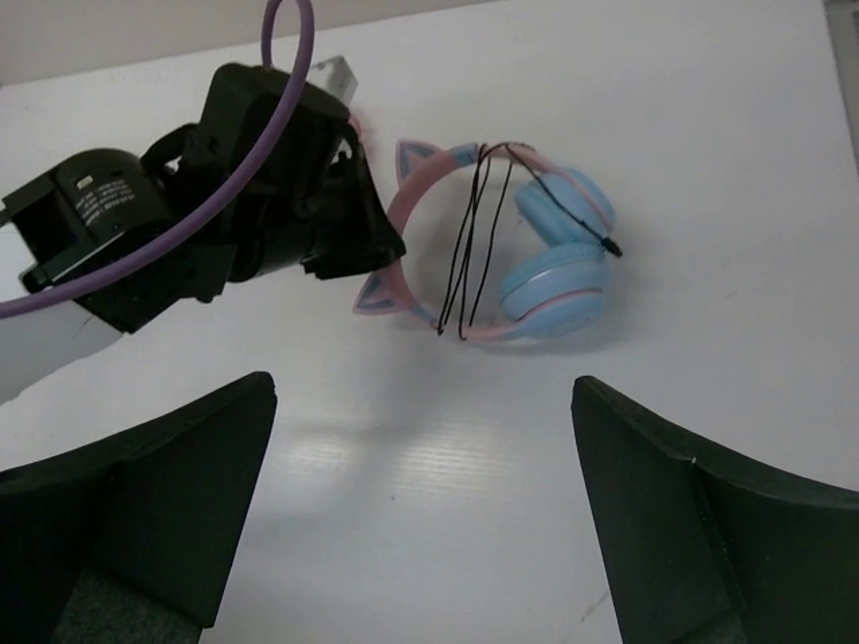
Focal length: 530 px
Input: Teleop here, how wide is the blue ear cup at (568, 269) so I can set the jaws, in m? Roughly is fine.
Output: 0.08 m
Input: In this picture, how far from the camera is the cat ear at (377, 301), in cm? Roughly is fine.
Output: 47 cm
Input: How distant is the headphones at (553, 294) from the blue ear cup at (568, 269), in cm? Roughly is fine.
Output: 2 cm
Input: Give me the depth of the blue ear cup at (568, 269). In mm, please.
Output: 391 mm
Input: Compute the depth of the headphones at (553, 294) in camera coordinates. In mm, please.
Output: 397 mm
